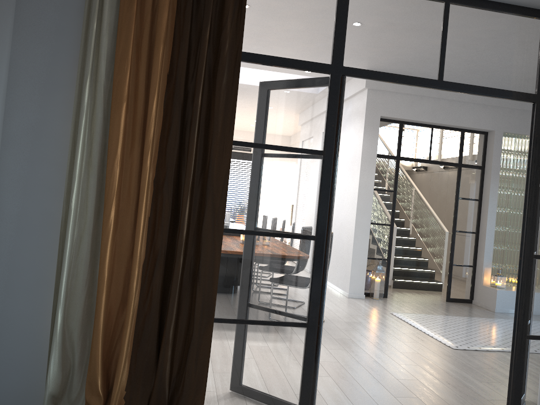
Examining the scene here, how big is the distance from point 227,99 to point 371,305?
5.11 m

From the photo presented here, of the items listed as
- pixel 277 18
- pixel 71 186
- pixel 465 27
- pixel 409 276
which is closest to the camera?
pixel 71 186

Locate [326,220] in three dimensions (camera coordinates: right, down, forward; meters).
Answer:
(0.34, 0.11, 3.08)

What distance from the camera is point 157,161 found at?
2629mm

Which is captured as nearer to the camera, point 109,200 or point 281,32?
point 109,200

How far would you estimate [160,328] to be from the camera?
263cm

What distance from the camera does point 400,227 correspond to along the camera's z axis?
34.7 ft

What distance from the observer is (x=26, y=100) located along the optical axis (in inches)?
102

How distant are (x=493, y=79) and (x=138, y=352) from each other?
8.80ft

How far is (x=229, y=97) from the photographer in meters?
2.61

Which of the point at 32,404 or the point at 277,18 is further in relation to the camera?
the point at 277,18

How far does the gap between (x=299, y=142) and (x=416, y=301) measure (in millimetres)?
5424

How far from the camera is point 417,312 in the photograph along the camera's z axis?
6866 millimetres

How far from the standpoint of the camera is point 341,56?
3072 millimetres

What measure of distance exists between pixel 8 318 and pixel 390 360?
3.17 meters

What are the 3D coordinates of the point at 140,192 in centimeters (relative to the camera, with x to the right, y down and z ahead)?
(-65, -5, 255)

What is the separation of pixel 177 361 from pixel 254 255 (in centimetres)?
75

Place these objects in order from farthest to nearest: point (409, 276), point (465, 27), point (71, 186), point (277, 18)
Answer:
1. point (409, 276)
2. point (465, 27)
3. point (277, 18)
4. point (71, 186)

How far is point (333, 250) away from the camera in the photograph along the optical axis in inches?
331

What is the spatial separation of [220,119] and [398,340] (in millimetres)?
3606

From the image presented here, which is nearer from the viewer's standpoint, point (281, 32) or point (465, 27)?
point (281, 32)

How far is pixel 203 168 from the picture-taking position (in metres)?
2.62

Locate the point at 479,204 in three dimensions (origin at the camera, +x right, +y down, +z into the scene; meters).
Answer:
(3.28, 0.03, 8.00)
